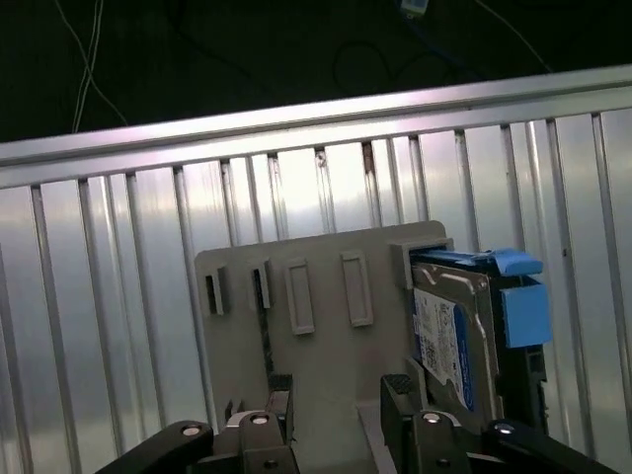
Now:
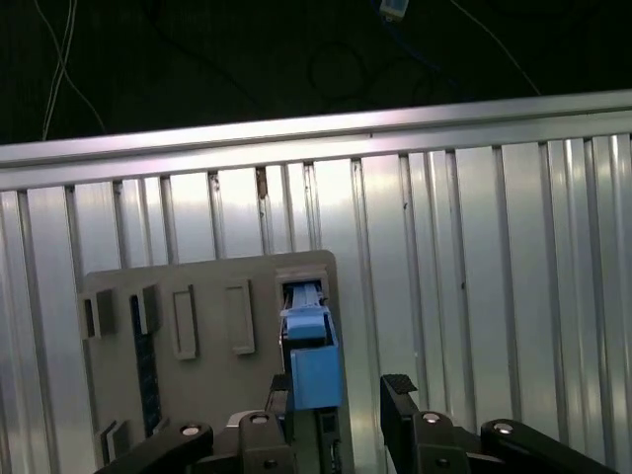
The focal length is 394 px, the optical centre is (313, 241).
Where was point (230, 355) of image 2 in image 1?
[347, 328]
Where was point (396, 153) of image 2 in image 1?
[498, 124]
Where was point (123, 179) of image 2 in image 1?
[231, 158]
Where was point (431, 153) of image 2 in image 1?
[531, 123]
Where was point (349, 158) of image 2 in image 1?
[452, 130]
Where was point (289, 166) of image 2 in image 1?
[394, 140]
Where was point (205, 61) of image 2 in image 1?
[230, 64]
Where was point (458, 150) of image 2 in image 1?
[558, 119]
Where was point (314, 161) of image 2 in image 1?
[419, 134]
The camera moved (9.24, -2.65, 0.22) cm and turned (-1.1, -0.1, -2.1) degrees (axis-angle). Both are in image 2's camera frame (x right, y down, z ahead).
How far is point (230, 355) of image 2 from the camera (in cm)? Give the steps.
In image 1: (347, 328)
Lens distortion: small
Without the rotation = (347, 328) rotated by (1.1, 0.1, 2.1) degrees = (344, 321)
Parallax in x = 344 - 230 = 114 px
Pixels from centre = 344 - 313 = 31 px
Depth = (focal length * move right - pixels from centre * move ahead) / parallax = (394 * 9.24 - 31 * 0.22) / 114 = (3640.56 - 6.82) / 114 = 3633.74 / 114 = 31.9 cm
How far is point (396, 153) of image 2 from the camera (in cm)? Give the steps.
In image 1: (498, 124)
Lens distortion: small
Without the rotation = (498, 124) rotated by (1.1, 0.1, 2.1) degrees = (504, 123)
Parallax in x = 504 - 396 = 108 px
Pixels from centre = 504 - 313 = 191 px
Depth = (focal length * move right - pixels from centre * move ahead) / parallax = (394 * 9.24 - 191 * 0.22) / 108 = (3640.56 - 42.02) / 108 = 3598.54 / 108 = 33.3 cm
